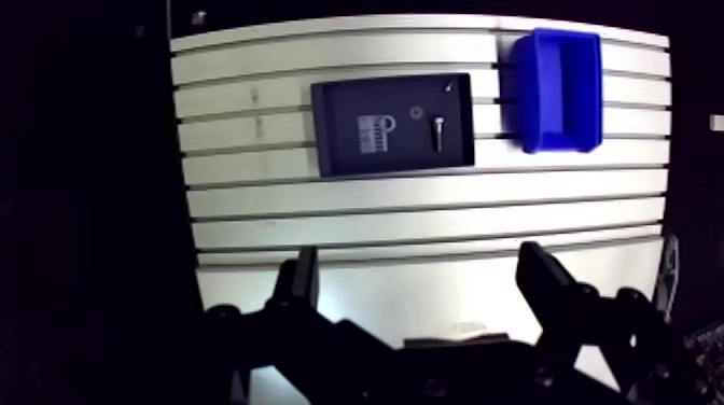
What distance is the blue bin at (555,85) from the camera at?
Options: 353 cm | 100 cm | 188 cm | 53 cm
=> 53 cm
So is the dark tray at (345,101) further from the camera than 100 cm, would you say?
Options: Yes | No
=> No
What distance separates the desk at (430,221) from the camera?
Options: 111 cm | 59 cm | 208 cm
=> 59 cm
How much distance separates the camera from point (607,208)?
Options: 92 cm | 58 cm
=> 58 cm
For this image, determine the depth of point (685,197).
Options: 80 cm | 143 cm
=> 143 cm
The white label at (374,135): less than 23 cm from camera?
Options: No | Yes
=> No
